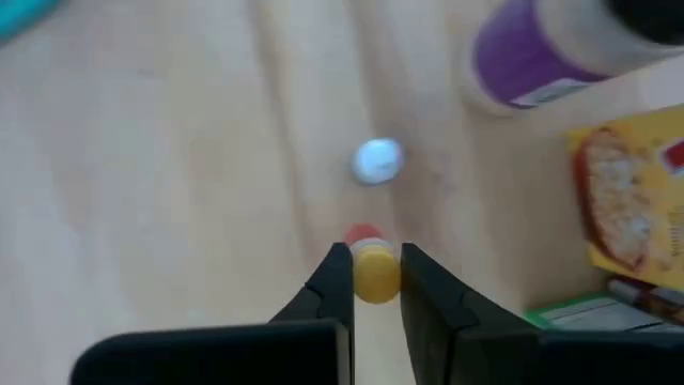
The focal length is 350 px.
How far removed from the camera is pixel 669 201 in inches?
4.96

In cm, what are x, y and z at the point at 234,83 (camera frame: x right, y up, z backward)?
(-5.3, 5.4, -16.7)

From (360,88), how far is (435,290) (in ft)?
0.397

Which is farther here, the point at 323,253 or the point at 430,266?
the point at 323,253

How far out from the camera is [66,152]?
0.539 ft

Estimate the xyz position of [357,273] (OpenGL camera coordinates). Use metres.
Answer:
(0.003, -0.019, -0.084)

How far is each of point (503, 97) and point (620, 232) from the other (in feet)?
0.262

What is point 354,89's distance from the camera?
6.66 inches

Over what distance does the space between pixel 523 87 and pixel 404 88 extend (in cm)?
5.6

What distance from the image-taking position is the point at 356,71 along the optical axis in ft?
0.554

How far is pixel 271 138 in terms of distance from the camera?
169 mm

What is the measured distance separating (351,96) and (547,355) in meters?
0.150

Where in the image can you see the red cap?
(363, 232)

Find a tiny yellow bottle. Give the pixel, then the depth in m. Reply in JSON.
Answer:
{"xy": [373, 272], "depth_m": 0.094}

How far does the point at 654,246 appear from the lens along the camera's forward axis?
137 mm

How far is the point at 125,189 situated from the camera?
166 millimetres

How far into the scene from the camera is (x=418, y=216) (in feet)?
0.570

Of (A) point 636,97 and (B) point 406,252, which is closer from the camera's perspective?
(B) point 406,252

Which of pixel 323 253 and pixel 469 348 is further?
pixel 323 253
